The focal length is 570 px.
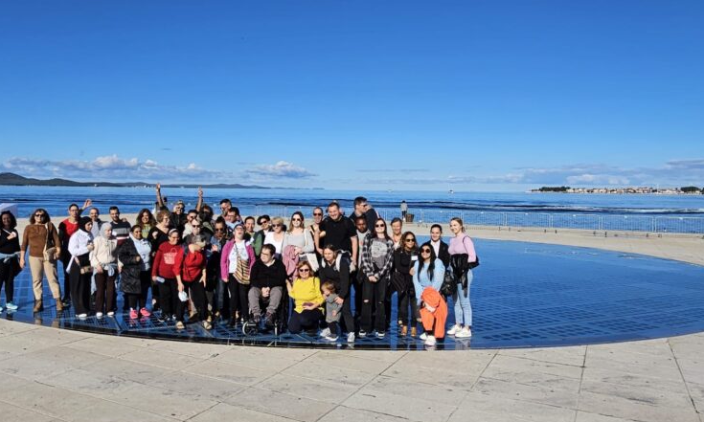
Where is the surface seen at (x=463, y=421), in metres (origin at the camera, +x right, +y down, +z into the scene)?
(0.94, 1.81, 4.98)

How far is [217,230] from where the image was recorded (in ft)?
28.6

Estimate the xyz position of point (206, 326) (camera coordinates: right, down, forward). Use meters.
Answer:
(-2.12, 1.68, 8.15)

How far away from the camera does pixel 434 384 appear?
19.6 ft

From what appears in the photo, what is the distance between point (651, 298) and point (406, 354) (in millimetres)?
6731

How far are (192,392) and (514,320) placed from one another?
220 inches

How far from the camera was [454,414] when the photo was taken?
16.8 feet

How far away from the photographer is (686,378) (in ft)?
20.8

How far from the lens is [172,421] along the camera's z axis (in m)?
4.79

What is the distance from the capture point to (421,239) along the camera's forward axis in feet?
75.2

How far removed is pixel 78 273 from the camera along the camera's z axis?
8793 millimetres

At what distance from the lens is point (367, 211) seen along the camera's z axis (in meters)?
9.05

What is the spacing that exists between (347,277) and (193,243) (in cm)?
231

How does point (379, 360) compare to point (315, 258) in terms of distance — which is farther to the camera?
point (315, 258)

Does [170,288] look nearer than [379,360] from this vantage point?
No

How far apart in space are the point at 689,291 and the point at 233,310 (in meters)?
9.53

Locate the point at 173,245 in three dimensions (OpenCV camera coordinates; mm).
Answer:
(-2671, 520, 8357)

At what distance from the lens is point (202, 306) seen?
8.57 m

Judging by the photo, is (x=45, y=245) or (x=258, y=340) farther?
(x=45, y=245)

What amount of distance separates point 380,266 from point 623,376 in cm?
320

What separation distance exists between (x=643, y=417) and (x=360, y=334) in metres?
3.79
